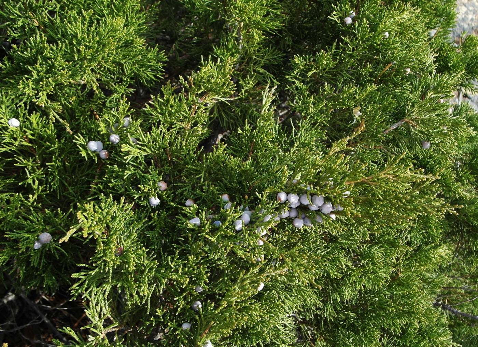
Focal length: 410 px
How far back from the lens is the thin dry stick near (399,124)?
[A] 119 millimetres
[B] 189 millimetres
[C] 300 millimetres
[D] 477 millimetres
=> [C] 300 millimetres
